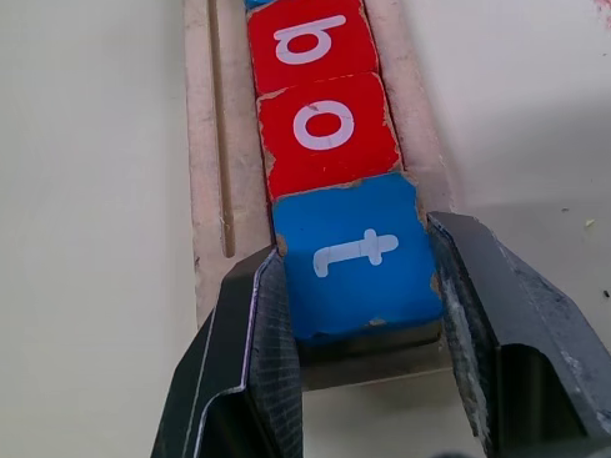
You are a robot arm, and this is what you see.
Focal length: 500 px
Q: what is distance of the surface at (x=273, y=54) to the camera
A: About 12.0 cm.
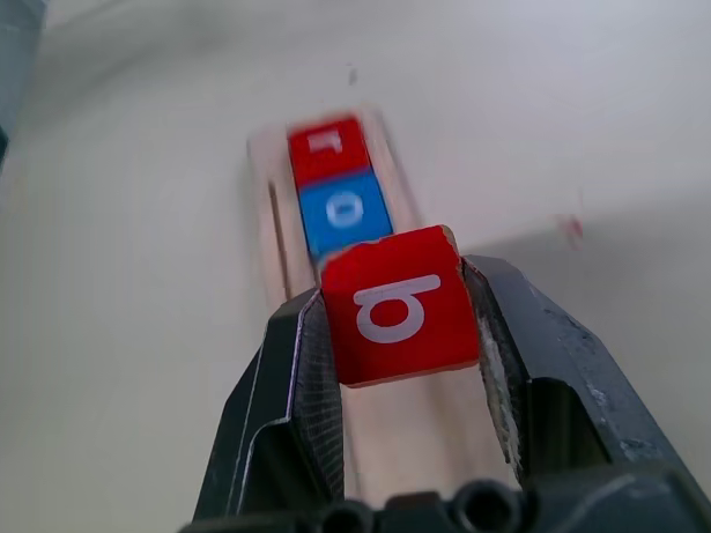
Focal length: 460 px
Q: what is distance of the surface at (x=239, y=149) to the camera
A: About 19.9 cm.
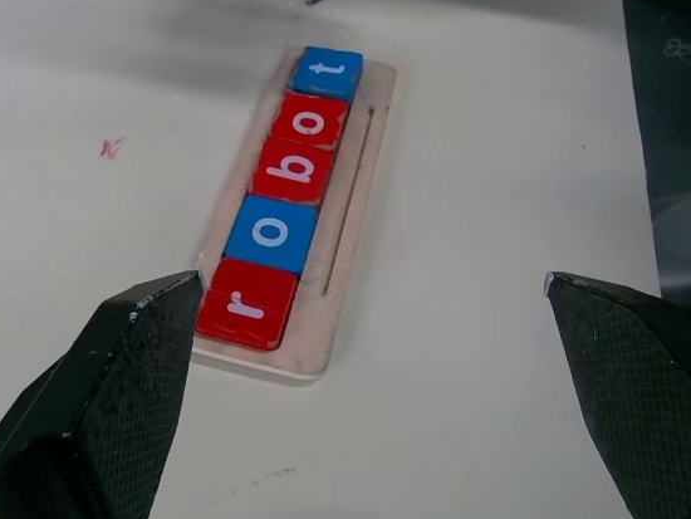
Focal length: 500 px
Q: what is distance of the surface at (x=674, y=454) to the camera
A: About 6.8 cm.
